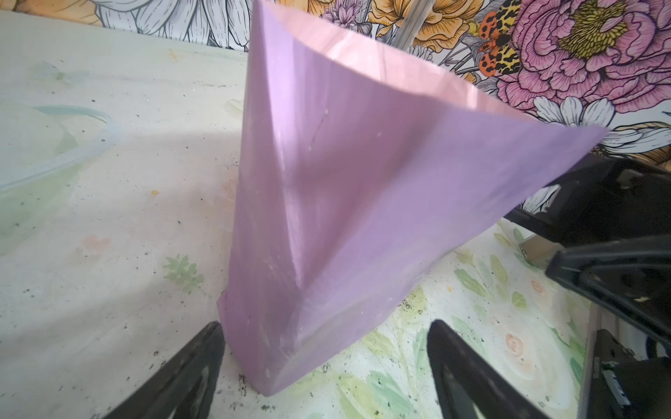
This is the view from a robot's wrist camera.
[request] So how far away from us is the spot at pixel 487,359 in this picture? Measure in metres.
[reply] about 0.260 metres
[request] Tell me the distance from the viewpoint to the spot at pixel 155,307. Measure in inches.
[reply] about 6.8 inches
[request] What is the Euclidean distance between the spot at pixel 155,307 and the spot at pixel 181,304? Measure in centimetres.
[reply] about 1.6 centimetres
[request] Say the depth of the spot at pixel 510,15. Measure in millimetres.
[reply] about 547 millimetres
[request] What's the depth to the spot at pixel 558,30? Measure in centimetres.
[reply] about 49.6 centimetres
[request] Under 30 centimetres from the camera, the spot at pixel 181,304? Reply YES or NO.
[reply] YES
